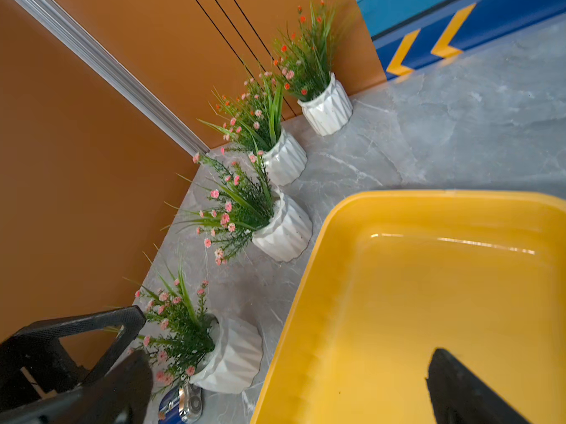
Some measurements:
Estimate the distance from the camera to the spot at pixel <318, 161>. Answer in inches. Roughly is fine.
22
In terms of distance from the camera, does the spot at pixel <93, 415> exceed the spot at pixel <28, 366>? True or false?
false
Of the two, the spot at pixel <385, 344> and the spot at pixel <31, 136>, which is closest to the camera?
spot at pixel <385, 344>
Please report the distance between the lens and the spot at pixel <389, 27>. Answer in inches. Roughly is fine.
20
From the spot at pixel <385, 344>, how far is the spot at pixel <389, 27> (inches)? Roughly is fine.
20
